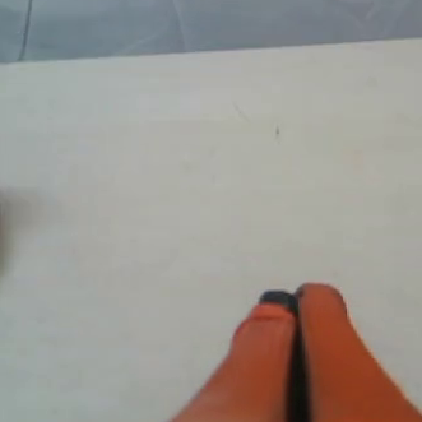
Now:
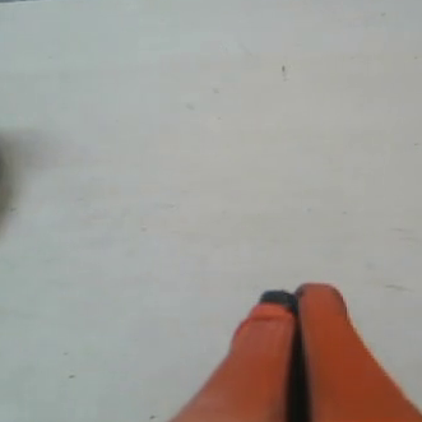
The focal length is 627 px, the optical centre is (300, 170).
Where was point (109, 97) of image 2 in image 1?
[106, 156]
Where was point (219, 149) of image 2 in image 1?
[216, 207]
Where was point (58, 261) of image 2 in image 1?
[52, 318]
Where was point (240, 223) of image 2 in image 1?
[236, 279]
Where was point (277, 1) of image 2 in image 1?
[271, 66]
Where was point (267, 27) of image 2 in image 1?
[261, 90]
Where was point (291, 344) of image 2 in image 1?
on the gripper
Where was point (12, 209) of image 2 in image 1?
[7, 265]
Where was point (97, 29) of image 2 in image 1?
[95, 91]
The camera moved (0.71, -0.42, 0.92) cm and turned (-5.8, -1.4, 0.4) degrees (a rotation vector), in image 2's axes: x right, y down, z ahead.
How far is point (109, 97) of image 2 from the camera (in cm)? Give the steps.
Match in image 1: (106, 156)
Lens distortion: small
Without the rotation = (106, 156) rotated by (5.8, 1.4, -0.4) degrees = (121, 94)
Parallax in x = 121 - 109 = 12 px
Pixels from centre = 121 - 300 = -179 px
Depth = (focal length · move right - pixels from centre · move ahead) / parallax = (627 · 0.71 - (-179) · 0.92) / 12 = (445.17 - (-164.68)) / 12 = 609.85 / 12 = 50.8 cm
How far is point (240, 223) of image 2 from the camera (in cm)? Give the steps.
Match in image 1: (236, 279)
Lens distortion: small
Without the rotation = (236, 279) rotated by (5.8, 1.4, -0.4) degrees = (253, 215)
Parallax in x = 253 - 240 = 13 px
Pixels from centre = 253 - 300 = -47 px
Depth = (focal length · move right - pixels from centre · move ahead) / parallax = (627 · 0.71 - (-47) · 0.92) / 13 = (445.17 - (-43.24)) / 13 = 488.41 / 13 = 37.6 cm
